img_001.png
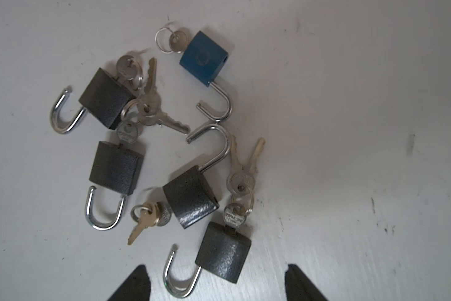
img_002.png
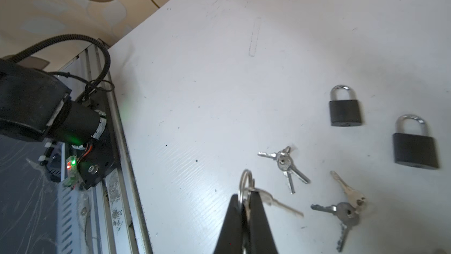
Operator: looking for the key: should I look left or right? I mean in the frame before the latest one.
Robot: left
